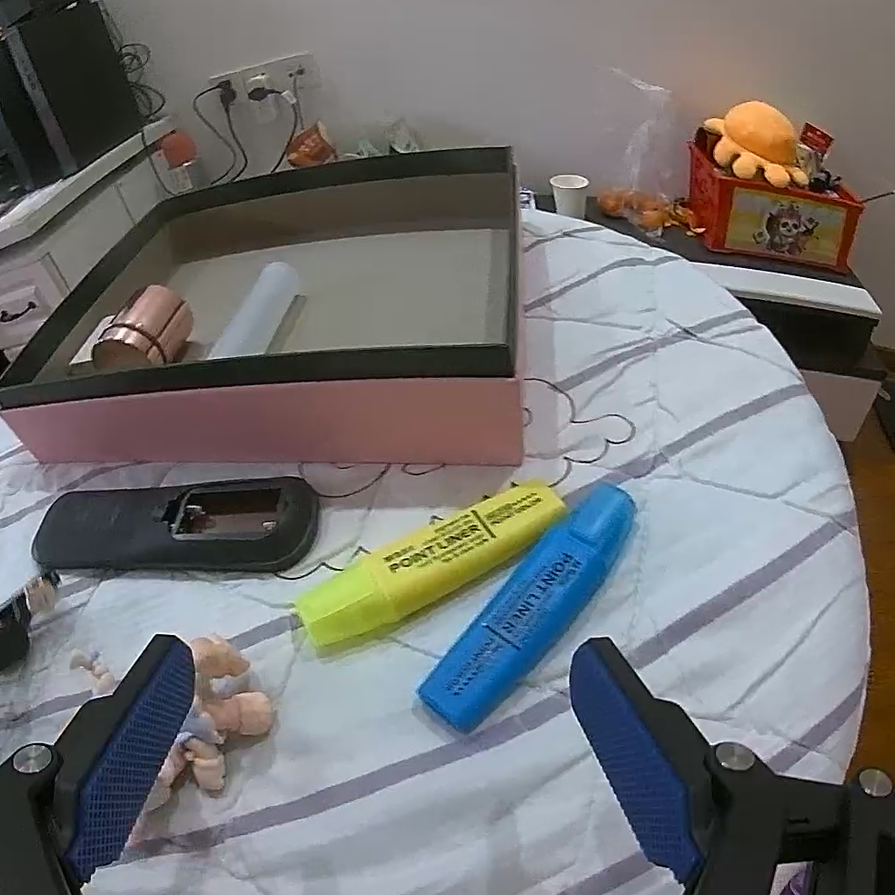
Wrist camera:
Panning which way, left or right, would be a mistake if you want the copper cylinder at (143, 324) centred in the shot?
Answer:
Right
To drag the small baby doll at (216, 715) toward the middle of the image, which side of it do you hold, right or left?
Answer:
Right
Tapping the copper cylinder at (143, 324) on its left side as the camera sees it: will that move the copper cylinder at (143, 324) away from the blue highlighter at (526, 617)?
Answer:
No
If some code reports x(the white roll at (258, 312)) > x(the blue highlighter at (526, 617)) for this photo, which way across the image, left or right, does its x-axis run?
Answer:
Left
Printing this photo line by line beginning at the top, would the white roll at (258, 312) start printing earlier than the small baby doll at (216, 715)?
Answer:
Yes
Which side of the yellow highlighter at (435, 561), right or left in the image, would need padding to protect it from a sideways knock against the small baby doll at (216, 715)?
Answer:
Left
